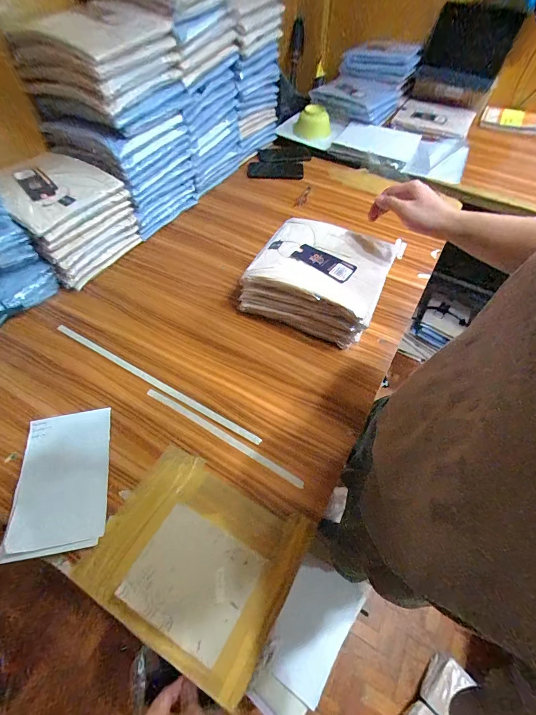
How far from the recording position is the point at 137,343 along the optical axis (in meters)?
0.637

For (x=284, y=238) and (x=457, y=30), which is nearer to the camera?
(x=284, y=238)

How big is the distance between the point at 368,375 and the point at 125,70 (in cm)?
75.6

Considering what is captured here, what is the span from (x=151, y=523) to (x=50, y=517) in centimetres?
14.3

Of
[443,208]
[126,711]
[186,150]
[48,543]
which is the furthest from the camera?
[126,711]

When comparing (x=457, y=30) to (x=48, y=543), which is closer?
(x=48, y=543)

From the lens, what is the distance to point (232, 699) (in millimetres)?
348

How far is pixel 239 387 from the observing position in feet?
1.939

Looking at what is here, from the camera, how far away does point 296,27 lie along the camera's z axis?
1331mm

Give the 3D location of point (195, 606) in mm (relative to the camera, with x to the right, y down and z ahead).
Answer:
(-95, 326, 395)

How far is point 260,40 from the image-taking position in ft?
3.049

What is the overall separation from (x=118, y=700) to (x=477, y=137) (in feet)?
7.595

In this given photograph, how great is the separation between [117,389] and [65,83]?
0.596m

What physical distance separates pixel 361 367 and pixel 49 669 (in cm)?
136.9

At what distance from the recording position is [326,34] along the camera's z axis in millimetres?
1407

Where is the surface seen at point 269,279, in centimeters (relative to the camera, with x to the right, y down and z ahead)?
(0.3, -14.0, 58.7)

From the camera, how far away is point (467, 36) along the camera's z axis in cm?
116.3

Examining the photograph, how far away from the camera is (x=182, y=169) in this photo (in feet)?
2.770

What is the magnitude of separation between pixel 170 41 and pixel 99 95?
0.726 feet

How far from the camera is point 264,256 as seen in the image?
2.079 feet

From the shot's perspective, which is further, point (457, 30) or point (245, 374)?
point (457, 30)

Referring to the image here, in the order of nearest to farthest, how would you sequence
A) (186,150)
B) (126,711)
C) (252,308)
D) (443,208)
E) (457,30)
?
(443,208) → (252,308) → (186,150) → (126,711) → (457,30)

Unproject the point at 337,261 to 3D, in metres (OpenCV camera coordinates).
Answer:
(0.129, -0.175, 0.592)
